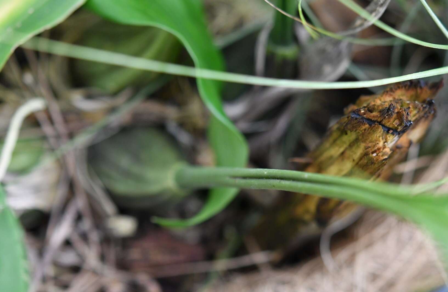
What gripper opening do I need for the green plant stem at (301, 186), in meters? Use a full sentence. In reality, the green plant stem at (301, 186) is 0.007 meters wide.
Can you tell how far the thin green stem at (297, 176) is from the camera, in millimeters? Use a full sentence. The distance from the camera to the thin green stem at (297, 176) is 200 millimeters.
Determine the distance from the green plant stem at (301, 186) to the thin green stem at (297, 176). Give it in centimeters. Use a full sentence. The distance of the green plant stem at (301, 186) from the thin green stem at (297, 176) is about 0.4 centimeters.
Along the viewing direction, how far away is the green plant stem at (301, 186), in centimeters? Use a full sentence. From the viewpoint of this photo, the green plant stem at (301, 186) is 20.1 centimeters away.
